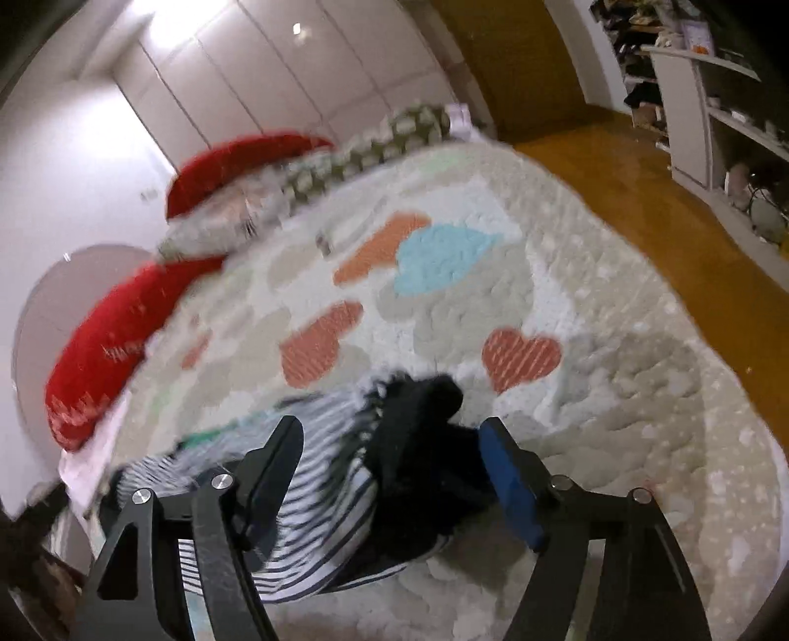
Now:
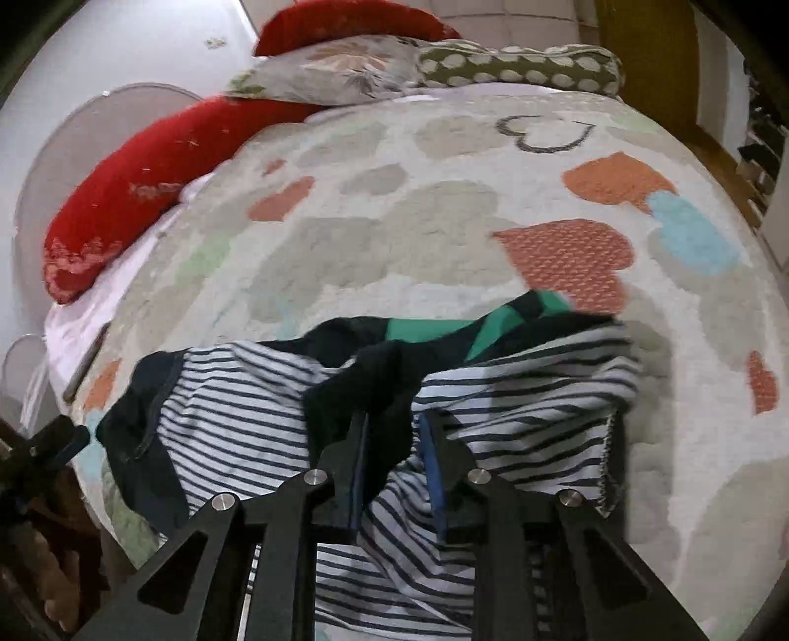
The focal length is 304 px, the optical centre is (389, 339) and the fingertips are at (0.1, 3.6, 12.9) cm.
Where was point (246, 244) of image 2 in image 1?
[178, 388]
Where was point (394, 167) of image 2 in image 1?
[249, 309]
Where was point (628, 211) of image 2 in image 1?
[373, 275]
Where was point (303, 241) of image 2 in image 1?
[201, 381]
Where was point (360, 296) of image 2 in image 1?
[217, 410]
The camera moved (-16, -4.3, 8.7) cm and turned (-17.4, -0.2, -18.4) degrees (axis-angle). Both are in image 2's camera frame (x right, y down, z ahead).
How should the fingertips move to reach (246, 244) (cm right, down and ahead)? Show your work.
Match in image 1: (178, 388)
Lens distortion: too large to triangulate
Estimated depth: about 27.6 cm
Right of the camera: about -14.6 cm
Down from the camera: about -9.8 cm
From the fingertips = (right, down, depth) - fingertips = (-14.6, -9.8, 27.6) - (0.1, 3.6, 12.9) = (-14.7, -13.4, 14.7) cm
Is that point where the fingertips would close? no
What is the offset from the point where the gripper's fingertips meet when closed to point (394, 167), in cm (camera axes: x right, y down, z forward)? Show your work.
Match in image 1: (249, 309)
Lens distortion: too large to triangulate
Estimated depth: about 27.0 cm
Right of the camera: about 0.5 cm
Down from the camera: about -17.3 cm
From the fingertips = (right, down, depth) - fingertips = (0.5, -17.3, 27.0) - (0.1, 3.6, 12.9) = (0.4, -20.9, 14.1) cm
Is that point where the fingertips would close? no
